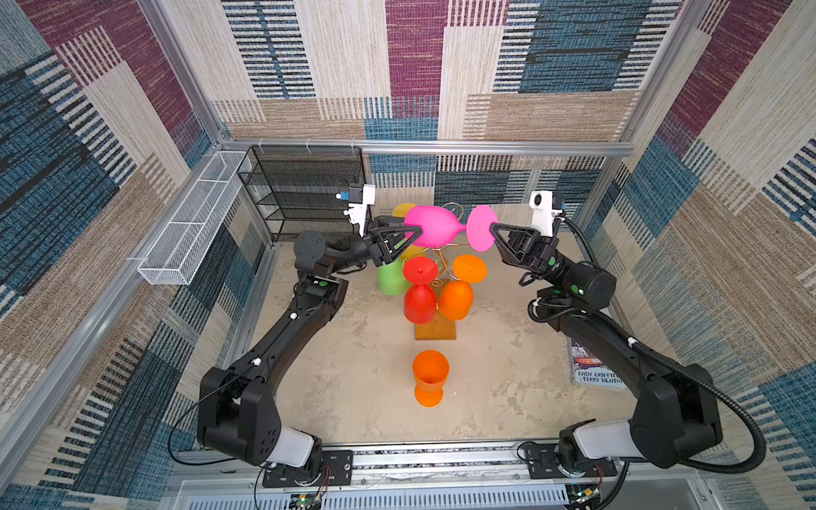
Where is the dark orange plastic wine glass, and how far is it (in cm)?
(431, 369), 79.6 cm
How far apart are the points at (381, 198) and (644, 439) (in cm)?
95.6
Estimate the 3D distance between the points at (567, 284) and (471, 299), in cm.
26.8
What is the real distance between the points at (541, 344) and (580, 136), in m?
0.639
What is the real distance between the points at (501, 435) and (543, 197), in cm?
58.8
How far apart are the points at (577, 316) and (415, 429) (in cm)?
49.0
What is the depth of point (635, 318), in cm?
97.6
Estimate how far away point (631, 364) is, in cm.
47.6
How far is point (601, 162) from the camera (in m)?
1.056
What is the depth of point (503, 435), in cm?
79.6
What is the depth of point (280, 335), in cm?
50.3
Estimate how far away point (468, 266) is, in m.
0.711
